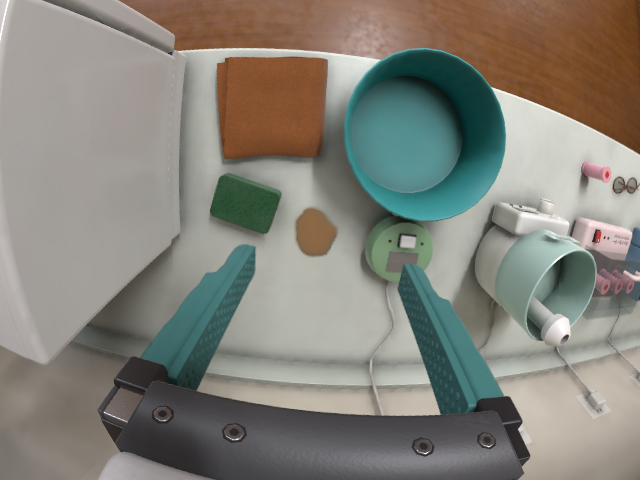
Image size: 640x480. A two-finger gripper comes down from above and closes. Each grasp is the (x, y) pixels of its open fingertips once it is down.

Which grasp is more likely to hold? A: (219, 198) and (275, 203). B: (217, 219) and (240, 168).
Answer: B

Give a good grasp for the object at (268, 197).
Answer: [[239, 226], [255, 174]]

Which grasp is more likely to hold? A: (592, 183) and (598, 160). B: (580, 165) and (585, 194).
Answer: A

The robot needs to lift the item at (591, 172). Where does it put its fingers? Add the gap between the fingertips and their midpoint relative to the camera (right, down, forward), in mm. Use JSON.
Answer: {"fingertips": [[594, 184], [597, 159]], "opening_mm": 52, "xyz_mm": [544, -134, 419]}

